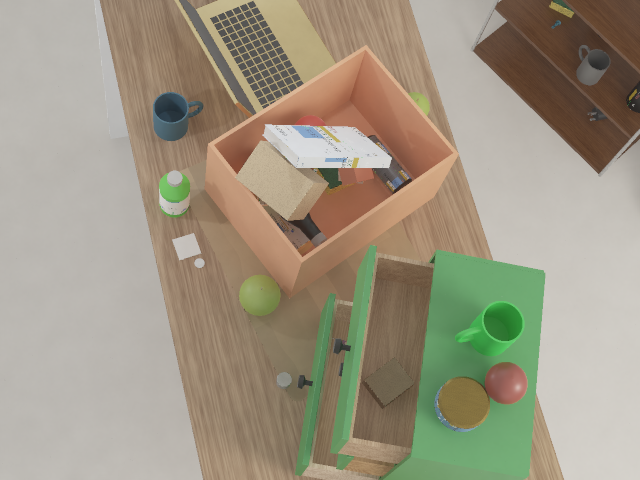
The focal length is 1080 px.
Say whether the can located at (462, 404) is located less than 0.86 meters from the camera that shot this.
A) Yes
B) No
B
Is the bottle located at (174, 194) more distant from the camera than 4 meters?
A) Yes
B) No
B
I want to know how far the laptop located at (258, 48) is from the camera.
A) 2.42 meters
B) 3.91 meters
A
